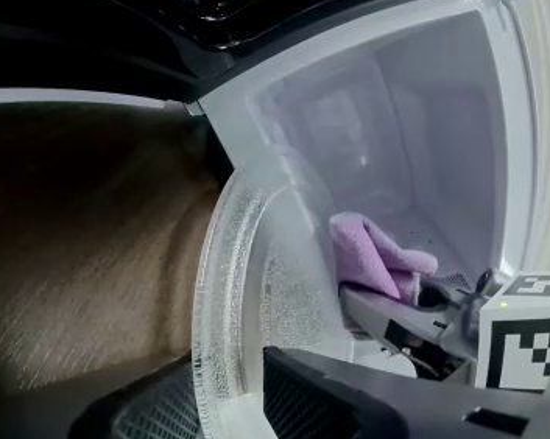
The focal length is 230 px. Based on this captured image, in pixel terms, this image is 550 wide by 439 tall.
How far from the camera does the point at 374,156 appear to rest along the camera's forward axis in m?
0.41

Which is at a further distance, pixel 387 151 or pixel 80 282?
pixel 387 151

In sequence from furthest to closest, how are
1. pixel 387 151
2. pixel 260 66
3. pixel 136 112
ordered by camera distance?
pixel 387 151 → pixel 260 66 → pixel 136 112

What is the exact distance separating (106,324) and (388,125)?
0.45 m

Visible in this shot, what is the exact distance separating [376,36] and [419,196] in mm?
346

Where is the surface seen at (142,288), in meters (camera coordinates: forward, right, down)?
(0.087, -0.055, 0.029)

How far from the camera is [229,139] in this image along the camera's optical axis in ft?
0.54

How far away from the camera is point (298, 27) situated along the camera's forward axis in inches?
3.97

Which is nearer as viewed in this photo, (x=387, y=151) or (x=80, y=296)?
(x=80, y=296)

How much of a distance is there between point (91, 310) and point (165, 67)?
100mm

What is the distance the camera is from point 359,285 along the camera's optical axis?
7.79 inches

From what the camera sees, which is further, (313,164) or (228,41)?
(313,164)

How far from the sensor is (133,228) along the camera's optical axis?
0.301 feet

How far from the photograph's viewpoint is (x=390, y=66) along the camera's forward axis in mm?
315

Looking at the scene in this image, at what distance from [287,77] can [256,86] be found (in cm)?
2.1

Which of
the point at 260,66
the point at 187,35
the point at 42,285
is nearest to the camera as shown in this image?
the point at 42,285

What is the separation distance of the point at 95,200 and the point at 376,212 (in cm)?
46.6

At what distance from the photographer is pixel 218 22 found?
0.08 m

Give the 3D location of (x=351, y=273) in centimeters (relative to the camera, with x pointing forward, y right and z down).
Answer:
(19.3, 6.4, 4.4)

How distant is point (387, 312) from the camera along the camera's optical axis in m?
0.17

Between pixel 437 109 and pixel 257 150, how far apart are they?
28.1 centimetres

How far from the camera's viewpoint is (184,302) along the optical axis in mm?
111

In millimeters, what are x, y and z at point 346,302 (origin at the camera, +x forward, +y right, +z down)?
(199, 64, 72)
